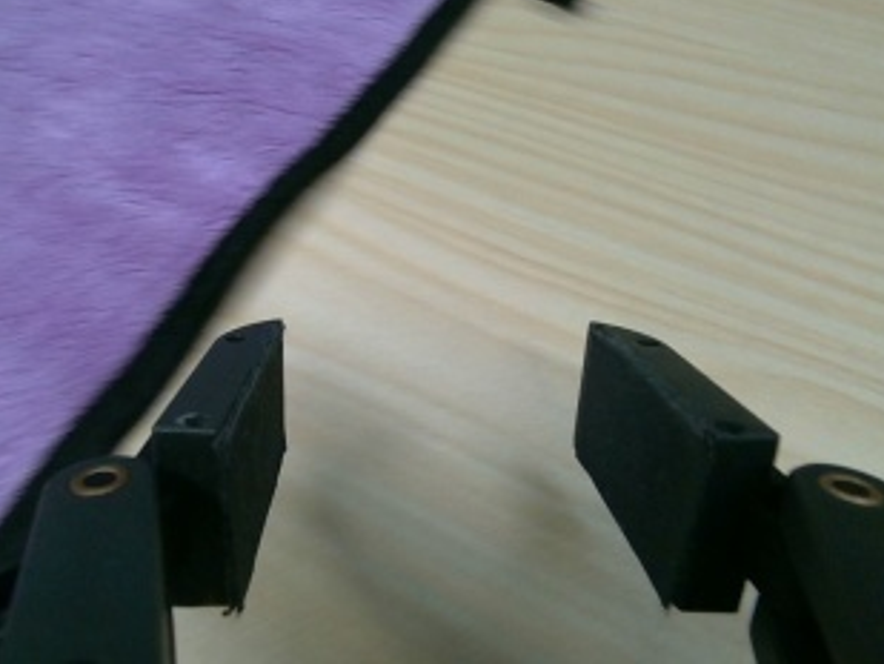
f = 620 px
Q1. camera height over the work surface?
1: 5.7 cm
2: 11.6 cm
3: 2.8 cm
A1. 2

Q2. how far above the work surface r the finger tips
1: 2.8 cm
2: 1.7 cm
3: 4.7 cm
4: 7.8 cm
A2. 2

